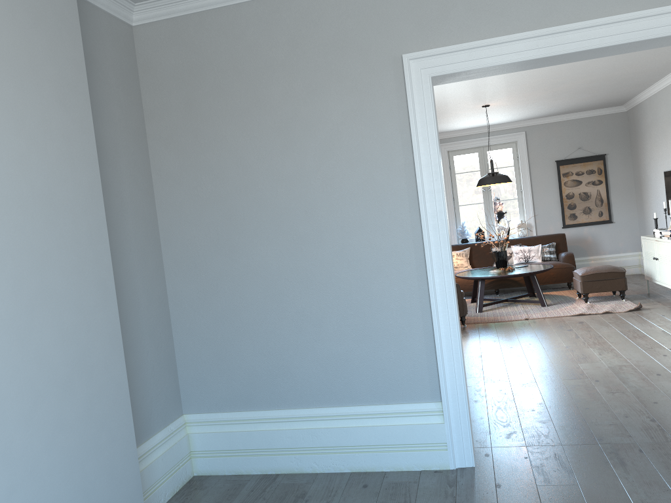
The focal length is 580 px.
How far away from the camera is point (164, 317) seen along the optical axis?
11.1 ft

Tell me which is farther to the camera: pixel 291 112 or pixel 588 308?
pixel 588 308

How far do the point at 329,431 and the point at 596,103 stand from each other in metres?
7.55

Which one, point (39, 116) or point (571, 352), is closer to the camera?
point (39, 116)

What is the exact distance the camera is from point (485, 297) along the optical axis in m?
8.89

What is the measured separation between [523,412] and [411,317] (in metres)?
1.27

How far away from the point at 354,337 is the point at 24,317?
1713 mm

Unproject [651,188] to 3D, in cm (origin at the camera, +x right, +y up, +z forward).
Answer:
(469, 87, 861)

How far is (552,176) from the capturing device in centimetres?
972

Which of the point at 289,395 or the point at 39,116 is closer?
the point at 39,116

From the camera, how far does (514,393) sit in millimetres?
4214

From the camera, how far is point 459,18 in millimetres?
2977

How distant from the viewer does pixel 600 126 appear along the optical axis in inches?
374

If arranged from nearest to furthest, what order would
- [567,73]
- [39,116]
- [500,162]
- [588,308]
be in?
[39,116], [567,73], [588,308], [500,162]

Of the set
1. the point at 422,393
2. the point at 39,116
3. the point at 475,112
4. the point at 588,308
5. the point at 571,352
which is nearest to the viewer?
the point at 39,116

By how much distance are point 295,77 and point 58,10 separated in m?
1.24

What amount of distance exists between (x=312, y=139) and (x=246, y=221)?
60 centimetres

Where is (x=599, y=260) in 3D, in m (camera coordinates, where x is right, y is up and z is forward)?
(4.36, -0.22, 9.62)

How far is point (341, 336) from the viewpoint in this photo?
3218mm

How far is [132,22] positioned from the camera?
3.35m

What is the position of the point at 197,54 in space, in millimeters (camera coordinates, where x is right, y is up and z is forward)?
(-783, 1101, 3300)

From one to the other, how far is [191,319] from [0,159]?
1.66 metres

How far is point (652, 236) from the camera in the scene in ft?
24.3
